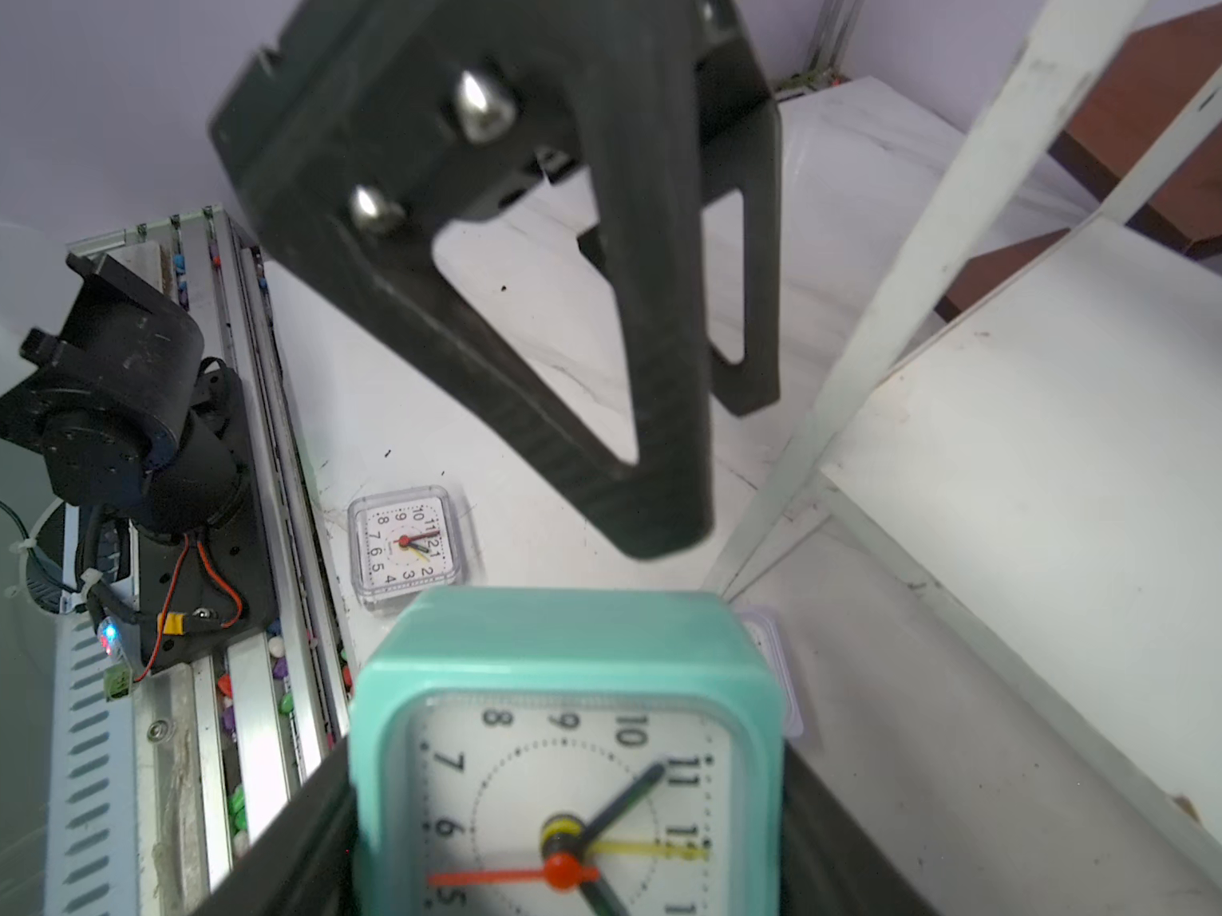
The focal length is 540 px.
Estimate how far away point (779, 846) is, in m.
0.073
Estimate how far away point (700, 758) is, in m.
0.072
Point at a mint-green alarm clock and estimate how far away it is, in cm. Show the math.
Position in the image: (565, 740)
Opposite edges: (350, 764), (781, 764)
Span in the image = 781 - 350 = 431 px
True span ~ 5.8 cm
Distance = focal length * true span / span in the image = 540 * 5.8 / 431 = 7.3 cm
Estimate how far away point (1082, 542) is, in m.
0.158
